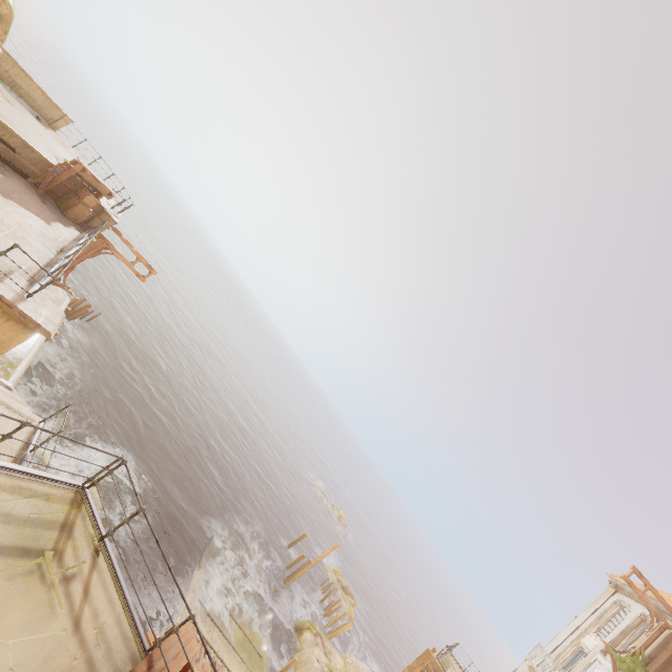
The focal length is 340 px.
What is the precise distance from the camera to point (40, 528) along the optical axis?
5.88 metres

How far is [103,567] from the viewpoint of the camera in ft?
21.2

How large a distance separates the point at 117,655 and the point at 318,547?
45828 millimetres

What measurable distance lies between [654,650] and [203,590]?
25157mm

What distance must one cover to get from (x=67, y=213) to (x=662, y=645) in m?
37.6

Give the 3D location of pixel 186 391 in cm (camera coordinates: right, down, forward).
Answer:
(-1740, 641, 3906)

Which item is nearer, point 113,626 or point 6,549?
point 6,549

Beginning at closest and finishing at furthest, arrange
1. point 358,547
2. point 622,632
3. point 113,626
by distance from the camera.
point 113,626 < point 622,632 < point 358,547

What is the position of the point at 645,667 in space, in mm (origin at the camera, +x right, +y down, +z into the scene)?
(16796, 17993, 18250)

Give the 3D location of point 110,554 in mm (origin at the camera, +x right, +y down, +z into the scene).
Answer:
(-4504, 4378, 6719)

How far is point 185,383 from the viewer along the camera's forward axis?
40.3 m

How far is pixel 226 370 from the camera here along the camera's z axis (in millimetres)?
64188

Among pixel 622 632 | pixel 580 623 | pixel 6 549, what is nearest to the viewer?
pixel 6 549

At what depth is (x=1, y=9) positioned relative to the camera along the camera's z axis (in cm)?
1398

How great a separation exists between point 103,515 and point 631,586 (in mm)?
29458

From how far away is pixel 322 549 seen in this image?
46.2 metres

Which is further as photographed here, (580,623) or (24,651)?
(580,623)

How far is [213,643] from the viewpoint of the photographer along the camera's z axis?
17.1m

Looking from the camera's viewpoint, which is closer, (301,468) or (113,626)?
(113,626)

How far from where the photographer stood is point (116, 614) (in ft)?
20.0

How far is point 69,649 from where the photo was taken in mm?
5109

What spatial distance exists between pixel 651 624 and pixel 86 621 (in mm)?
28136

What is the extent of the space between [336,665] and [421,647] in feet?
167
